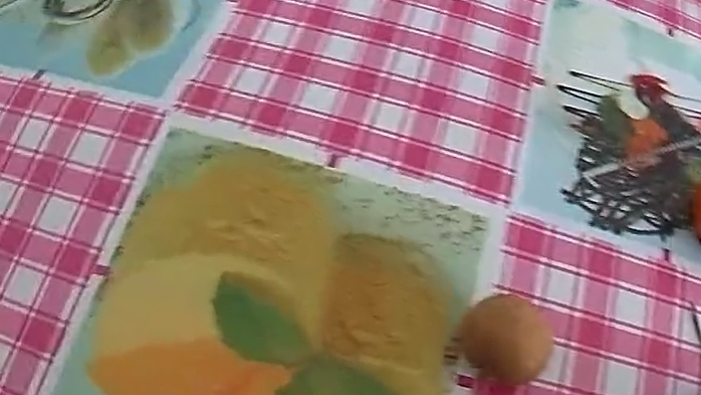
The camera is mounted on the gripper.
Edge to edge, how wide is the small brown fruit at (504, 335)? -> 0.027 metres
If I'm looking through this camera, how far away is the small brown fruit at (504, 335)? -> 0.168 metres
